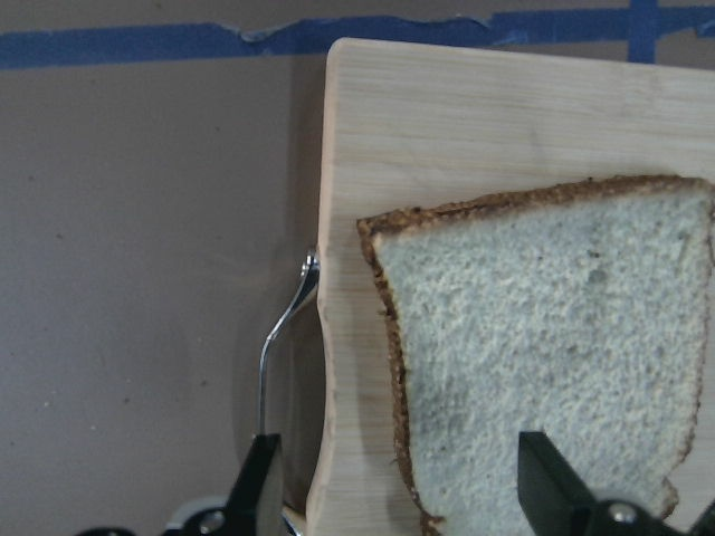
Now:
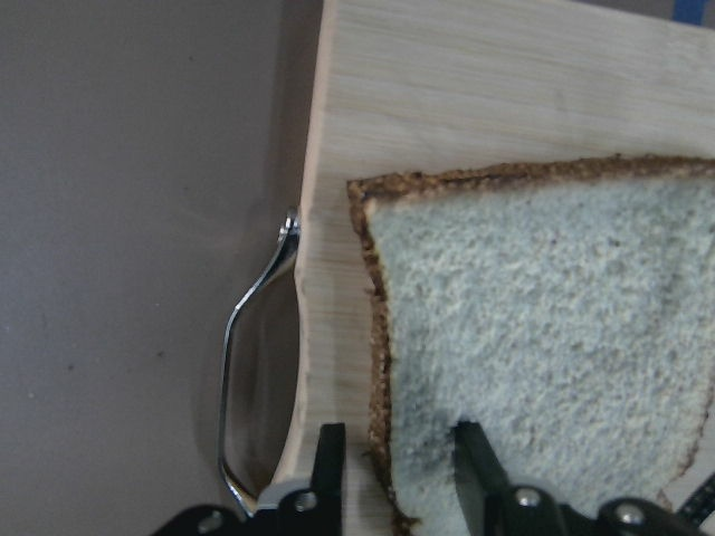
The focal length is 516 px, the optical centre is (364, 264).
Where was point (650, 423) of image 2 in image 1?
[648, 415]
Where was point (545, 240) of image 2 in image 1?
[532, 257]
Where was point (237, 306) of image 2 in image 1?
[268, 336]
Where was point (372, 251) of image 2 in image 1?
[382, 278]
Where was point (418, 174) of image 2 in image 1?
[417, 209]
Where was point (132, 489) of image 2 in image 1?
[184, 508]
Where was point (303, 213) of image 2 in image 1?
[321, 251]
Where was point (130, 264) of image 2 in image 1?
[174, 305]
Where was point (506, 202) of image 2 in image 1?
[493, 227]
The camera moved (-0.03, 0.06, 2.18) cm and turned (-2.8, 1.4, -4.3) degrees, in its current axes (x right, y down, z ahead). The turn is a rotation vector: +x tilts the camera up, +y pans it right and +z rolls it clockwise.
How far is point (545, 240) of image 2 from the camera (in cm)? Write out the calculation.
In image 1: (532, 257)
Lens distortion: small
With the camera's turn undone = (532, 257) rotated by (2.8, -1.4, 4.3) degrees = (519, 244)
Disparity in x = 519 - 545 = -26 px
Pixels from centre = 519 - 364 = 155 px
Depth = (focal length * move right - pixels from centre * move ahead) / disparity = (516 * (-0.03) - 155 * 2.18) / (-26) = (-15.48 - 337.9) / (-26) = -353.38 / (-26) = 13.6 cm
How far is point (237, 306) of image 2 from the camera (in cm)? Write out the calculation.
In image 1: (268, 336)
Lens distortion: small
With the camera's turn undone = (268, 336) rotated by (2.8, -1.4, 4.3) degrees = (251, 303)
Disparity in x = 251 - 237 = 14 px
Pixels from centre = 251 - 364 = -113 px
Depth = (focal length * move right - pixels from centre * move ahead) / disparity = (516 * (-0.03) - (-113) * 2.18) / 14 = (-15.48 - (-246.34)) / 14 = 230.86 / 14 = 16.5 cm
